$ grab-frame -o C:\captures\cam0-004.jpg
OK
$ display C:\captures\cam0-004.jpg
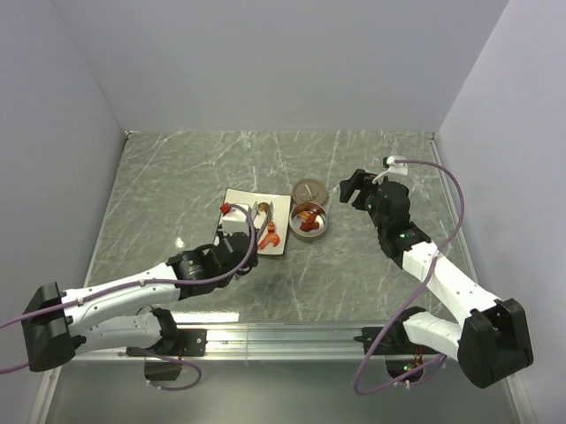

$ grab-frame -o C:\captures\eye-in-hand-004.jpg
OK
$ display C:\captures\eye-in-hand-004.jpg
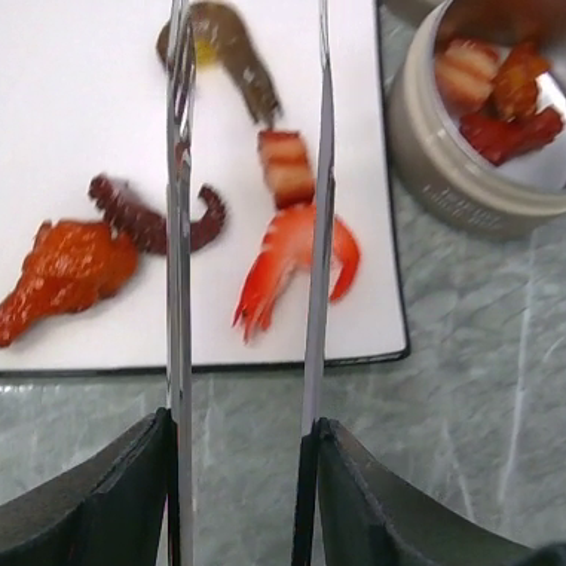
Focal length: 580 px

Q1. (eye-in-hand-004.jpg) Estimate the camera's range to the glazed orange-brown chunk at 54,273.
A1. 23.6cm.

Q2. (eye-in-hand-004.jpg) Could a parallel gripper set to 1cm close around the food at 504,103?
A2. No.

